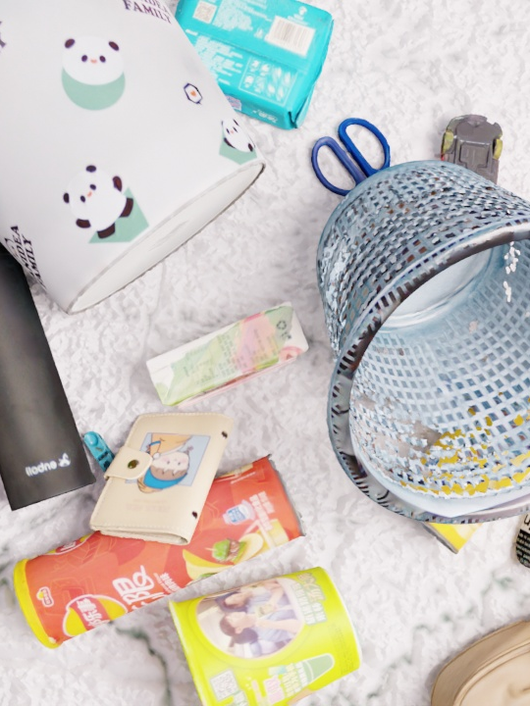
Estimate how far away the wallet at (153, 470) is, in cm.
68.4
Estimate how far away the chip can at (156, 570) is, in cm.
69.1
